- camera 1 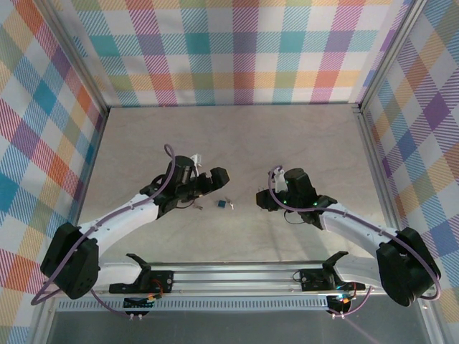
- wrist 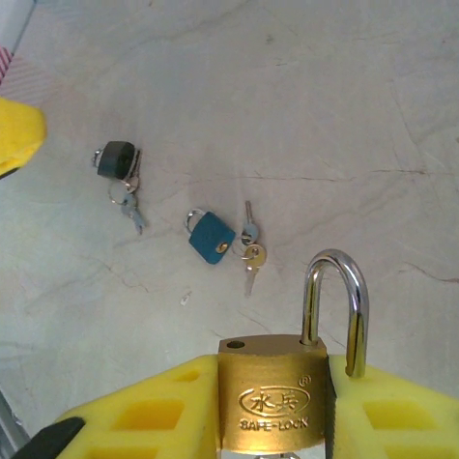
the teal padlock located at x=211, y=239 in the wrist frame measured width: 2.5 centimeters
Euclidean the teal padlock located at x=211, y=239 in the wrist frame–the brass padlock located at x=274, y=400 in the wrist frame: 15.8 centimeters
